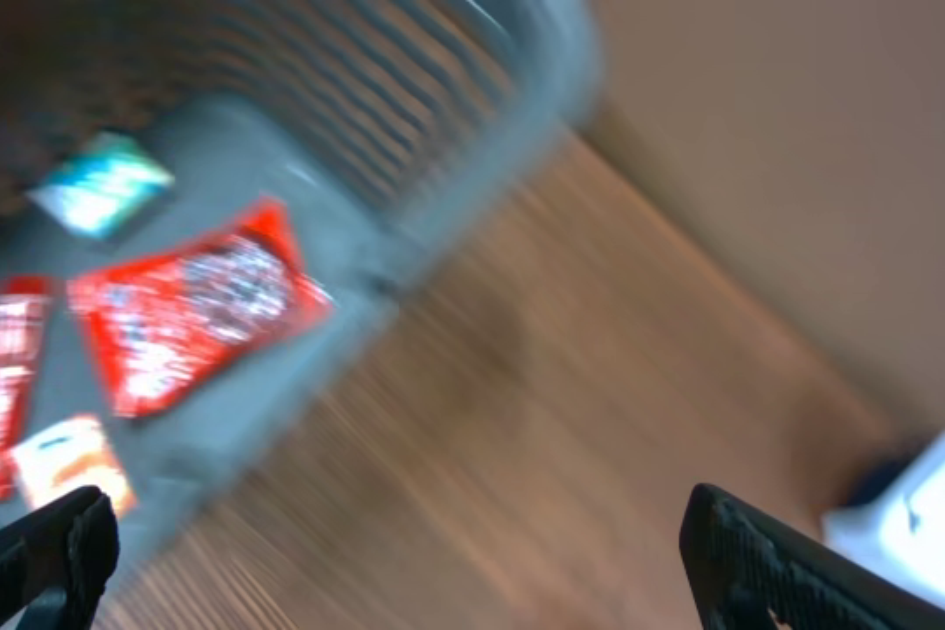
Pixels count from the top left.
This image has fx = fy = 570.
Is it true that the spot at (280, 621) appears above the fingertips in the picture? no
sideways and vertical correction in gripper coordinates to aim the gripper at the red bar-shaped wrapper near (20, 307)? left 0.271 metres and down 0.099 metres
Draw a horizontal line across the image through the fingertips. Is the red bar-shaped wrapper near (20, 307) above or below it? above
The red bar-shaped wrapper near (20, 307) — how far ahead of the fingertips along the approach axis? 0.292 metres
